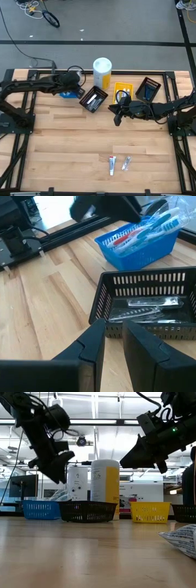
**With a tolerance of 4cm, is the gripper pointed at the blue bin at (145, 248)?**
No

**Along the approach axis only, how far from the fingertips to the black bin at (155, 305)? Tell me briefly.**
The black bin at (155, 305): 16.6cm.

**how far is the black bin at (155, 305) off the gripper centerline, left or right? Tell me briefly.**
About 7.9cm to the right, I think.

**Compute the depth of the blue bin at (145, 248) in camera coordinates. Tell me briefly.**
Estimated at 34.1cm.

